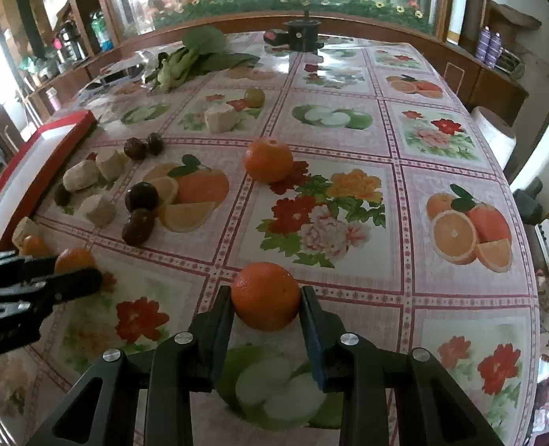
- The point at [224, 94] — depth? In centimeters, please.
- 27.3 cm
- Depth estimate for the point at [204, 159], please. In centimeters, please.
- 20.4 cm
- I need to know: is the point at [429, 222] nearer the camera than the point at [274, 343] is?
- no
